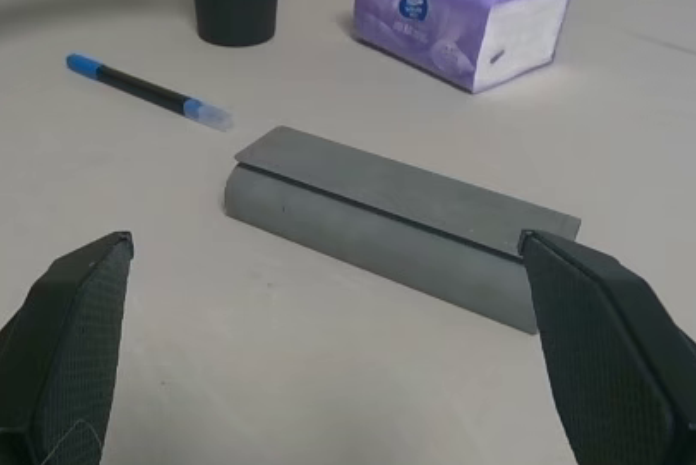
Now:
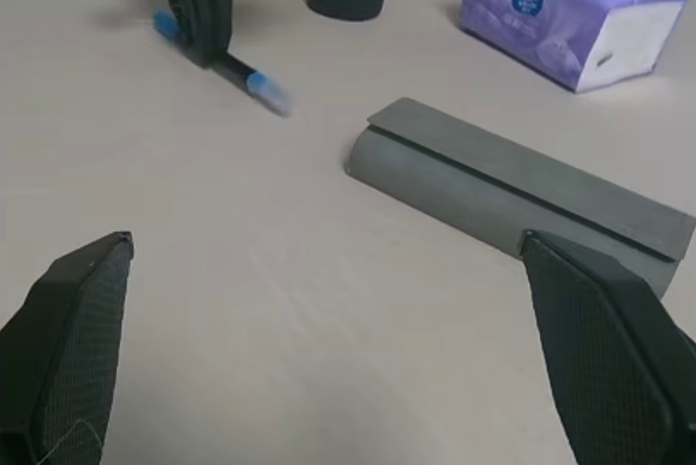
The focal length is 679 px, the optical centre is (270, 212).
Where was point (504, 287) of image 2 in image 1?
[386, 318]
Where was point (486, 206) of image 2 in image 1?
[361, 234]
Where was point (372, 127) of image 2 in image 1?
[241, 164]
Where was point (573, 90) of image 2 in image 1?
[470, 91]
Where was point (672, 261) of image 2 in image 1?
hidden
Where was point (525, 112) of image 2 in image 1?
[419, 121]
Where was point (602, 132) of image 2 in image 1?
[499, 133]
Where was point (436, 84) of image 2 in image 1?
[328, 103]
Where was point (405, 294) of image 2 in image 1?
[279, 340]
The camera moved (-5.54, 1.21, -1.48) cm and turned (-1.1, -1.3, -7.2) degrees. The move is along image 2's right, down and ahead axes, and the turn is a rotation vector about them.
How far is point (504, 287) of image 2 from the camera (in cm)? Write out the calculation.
Same point in image 1: (386, 318)
Lens distortion: small
With the camera's turn undone = (386, 318) rotated by (1.1, 1.3, 7.2) degrees = (388, 320)
Shift in x = 388 - 504 = -116 px
Pixels from centre = 388 - 270 = 118 px
Depth = (focal length × move right - pixels from centre × move ahead) / shift = (679 × (-5.54) - 118 × (-1.48)) / (-116) = (-3761.66 - (-174.64)) / (-116) = -3587.02 / (-116) = 30.9 cm
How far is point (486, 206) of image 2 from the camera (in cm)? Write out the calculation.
Same point in image 1: (361, 234)
Lens distortion: small
With the camera's turn undone = (361, 234) rotated by (1.1, 1.3, 7.2) degrees = (374, 233)
Shift in x = 374 - 486 = -112 px
Pixels from centre = 374 - 270 = 104 px
Depth = (focal length × move right - pixels from centre × move ahead) / shift = (679 × (-5.54) - 104 × (-1.48)) / (-112) = (-3761.66 - (-153.92)) / (-112) = -3607.74 / (-112) = 32.2 cm
